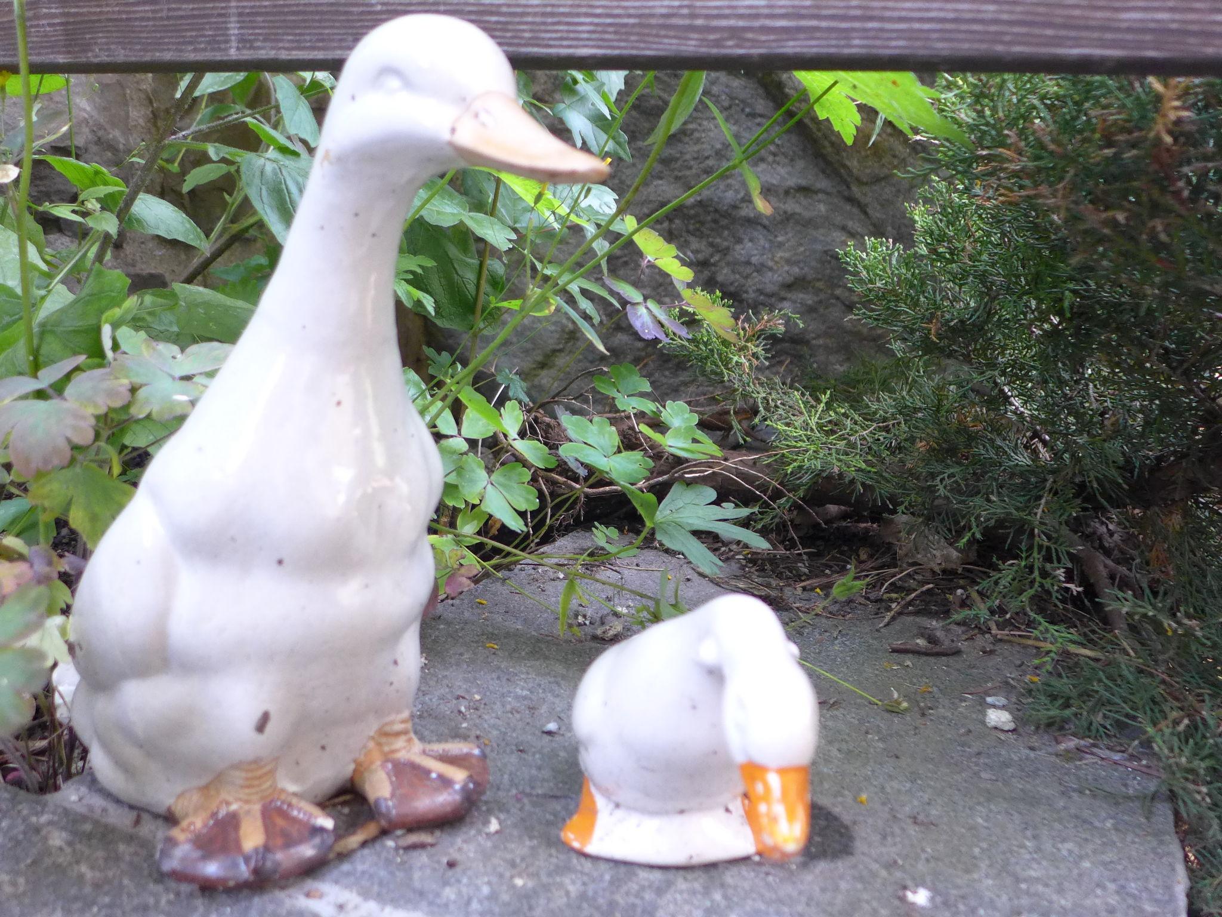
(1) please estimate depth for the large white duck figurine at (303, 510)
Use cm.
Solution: About 52.2 cm
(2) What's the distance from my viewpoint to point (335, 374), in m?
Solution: About 0.530 m
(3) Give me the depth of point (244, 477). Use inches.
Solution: About 20.5 in
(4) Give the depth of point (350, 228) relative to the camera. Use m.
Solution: About 0.522 m
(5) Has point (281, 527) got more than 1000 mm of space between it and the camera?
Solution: No
